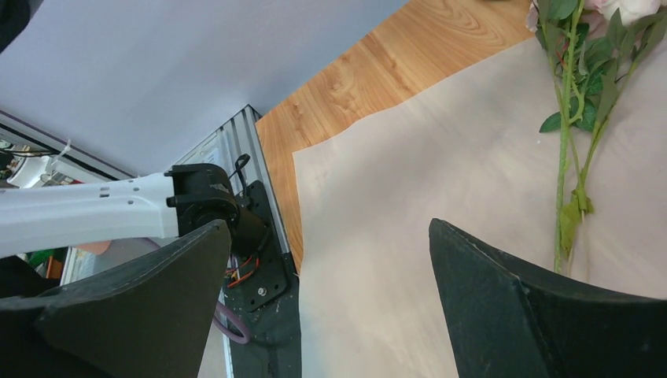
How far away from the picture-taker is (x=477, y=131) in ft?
1.267

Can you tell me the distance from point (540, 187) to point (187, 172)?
0.376 metres

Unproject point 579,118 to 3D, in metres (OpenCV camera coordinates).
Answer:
(0.235, -0.064, 0.314)

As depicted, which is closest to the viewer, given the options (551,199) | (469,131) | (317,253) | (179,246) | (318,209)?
(179,246)

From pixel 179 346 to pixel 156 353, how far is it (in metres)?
0.014

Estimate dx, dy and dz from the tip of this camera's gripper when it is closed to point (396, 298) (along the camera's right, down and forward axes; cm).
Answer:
(7.5, 9.7, 19.8)

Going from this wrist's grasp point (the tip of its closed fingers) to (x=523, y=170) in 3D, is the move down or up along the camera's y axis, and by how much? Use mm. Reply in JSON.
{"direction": "up", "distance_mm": 35}

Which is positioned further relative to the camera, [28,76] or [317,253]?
[28,76]

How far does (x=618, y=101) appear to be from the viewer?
320mm

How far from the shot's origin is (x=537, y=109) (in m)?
0.360

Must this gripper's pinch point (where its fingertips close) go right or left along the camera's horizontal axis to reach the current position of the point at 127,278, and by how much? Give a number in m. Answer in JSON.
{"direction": "left", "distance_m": 0.045}

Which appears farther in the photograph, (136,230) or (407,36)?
(407,36)

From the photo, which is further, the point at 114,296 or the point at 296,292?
the point at 296,292

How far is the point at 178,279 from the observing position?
3.93 inches

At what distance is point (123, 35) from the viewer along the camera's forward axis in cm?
52.9

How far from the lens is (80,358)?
2.45 inches

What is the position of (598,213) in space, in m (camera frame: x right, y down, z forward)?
(0.232, 0.023, 0.288)

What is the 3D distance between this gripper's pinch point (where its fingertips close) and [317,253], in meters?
0.284

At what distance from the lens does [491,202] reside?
341 mm

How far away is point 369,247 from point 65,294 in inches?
13.39

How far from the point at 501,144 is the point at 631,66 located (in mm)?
131

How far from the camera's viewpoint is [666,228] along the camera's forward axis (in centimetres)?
26.2

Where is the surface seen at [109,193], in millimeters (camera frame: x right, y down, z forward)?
(-230, 7, 350)

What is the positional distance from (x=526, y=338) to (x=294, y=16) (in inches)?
24.33

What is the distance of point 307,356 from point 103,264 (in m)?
0.558

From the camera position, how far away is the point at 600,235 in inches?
11.07

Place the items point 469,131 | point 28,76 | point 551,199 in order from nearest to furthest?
point 551,199 → point 469,131 → point 28,76
